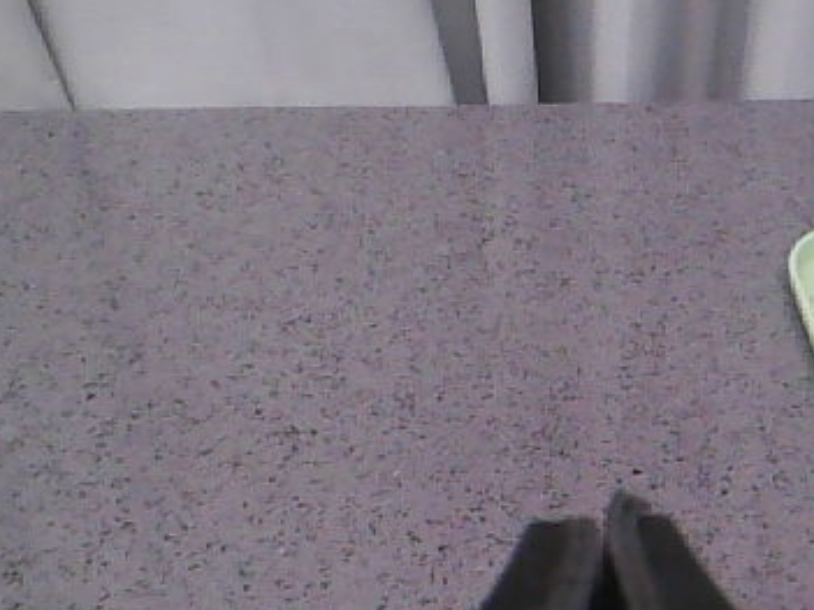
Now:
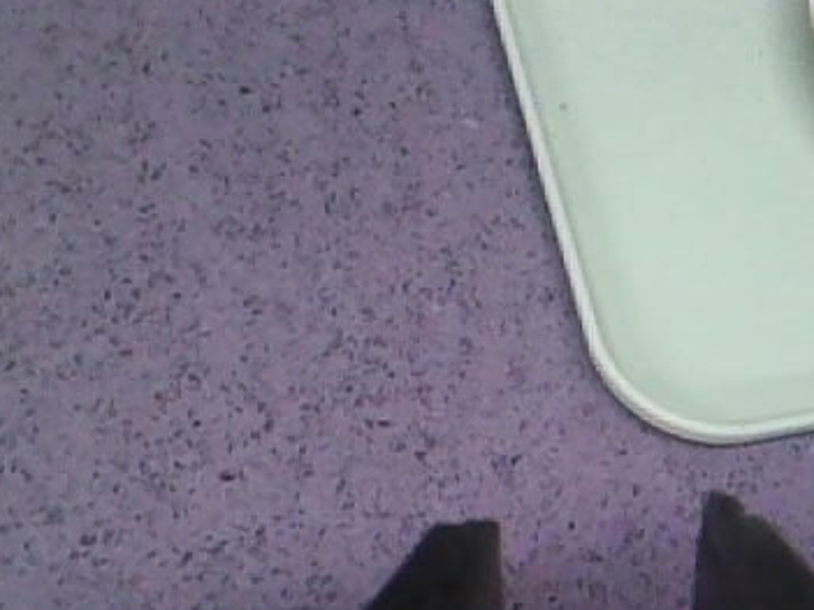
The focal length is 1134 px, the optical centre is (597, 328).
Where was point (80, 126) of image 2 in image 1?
[510, 494]
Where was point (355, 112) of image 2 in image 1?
[723, 492]
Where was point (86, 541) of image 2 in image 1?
out of view
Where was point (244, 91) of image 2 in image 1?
[636, 472]
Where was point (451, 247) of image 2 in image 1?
[809, 609]
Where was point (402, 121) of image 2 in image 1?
[762, 502]
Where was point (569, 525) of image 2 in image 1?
out of view
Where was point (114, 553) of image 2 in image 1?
out of view
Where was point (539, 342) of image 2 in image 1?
out of view
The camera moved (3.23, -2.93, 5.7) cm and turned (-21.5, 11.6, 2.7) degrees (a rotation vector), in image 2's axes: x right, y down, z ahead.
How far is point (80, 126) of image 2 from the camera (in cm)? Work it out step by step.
Match in image 1: (510, 494)
Lens distortion: small
Corrected for the turn = (510, 494) rotated by (21.5, -11.6, -2.7) degrees = (264, 69)
Shift in x = 264 - 80 = 184 px
Pixels from centre = 264 - 597 = -333 px
Depth = (focal length * move right - pixels from centre * move ahead) / shift = (1134 * 3.23 - (-333) * 5.7) / 184 = (3662.82 - (-1898.1)) / 184 = 5560.92 / 184 = 30.2 cm
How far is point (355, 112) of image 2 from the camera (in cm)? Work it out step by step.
Match in image 1: (723, 492)
Lens distortion: small
Corrected for the turn = (723, 492) rotated by (21.5, -11.6, -2.7) degrees = (488, 59)
Shift in x = 488 - 355 = 133 px
Pixels from centre = 488 - 597 = -109 px
Depth = (focal length * move right - pixels from centre * move ahead) / shift = (1134 * 3.23 - (-109) * 5.7) / 133 = (3662.82 - (-621.3)) / 133 = 4284.12 / 133 = 32.2 cm
